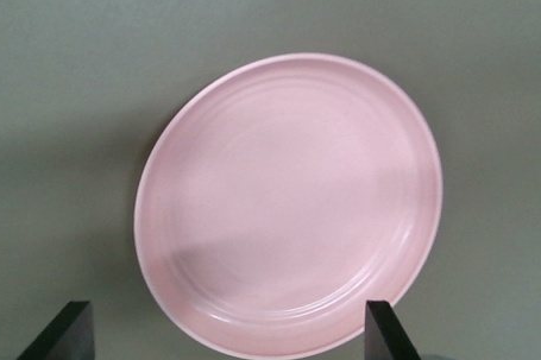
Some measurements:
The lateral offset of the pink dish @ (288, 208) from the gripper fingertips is 29 mm to the right.
